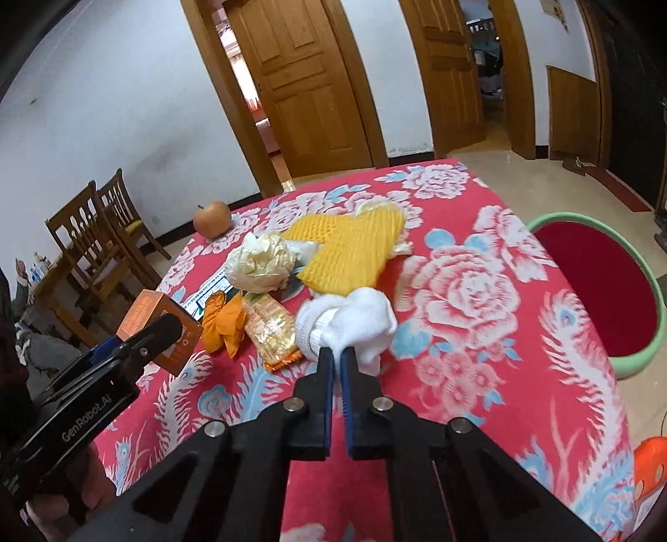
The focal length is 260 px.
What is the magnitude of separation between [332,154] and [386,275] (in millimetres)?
1979

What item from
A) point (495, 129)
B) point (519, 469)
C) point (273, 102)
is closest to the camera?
point (519, 469)

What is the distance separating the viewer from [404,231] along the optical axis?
27.8cm

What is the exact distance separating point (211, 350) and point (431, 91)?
1.90 metres

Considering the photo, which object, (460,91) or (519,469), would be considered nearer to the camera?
(519,469)

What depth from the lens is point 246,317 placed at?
0.22m

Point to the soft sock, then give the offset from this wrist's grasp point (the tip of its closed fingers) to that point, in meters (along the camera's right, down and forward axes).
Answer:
[350,323], offset (0.007, -0.020, -0.003)

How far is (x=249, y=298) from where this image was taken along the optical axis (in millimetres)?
234

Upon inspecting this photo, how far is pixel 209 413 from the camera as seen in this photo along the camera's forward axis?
0.18m

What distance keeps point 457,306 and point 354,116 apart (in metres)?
1.89

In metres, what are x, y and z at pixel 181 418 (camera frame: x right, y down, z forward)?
(-0.139, 0.117, 0.181)

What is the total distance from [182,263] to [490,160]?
7.016 feet

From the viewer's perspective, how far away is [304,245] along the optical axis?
0.25 metres

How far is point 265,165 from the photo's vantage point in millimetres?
1742

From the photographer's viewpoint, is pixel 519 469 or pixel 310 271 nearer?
pixel 519 469

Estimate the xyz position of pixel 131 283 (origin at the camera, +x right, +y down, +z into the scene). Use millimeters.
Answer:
(-1681, -52, 1625)

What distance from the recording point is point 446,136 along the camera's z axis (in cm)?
170.3

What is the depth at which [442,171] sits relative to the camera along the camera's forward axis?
0.37 meters
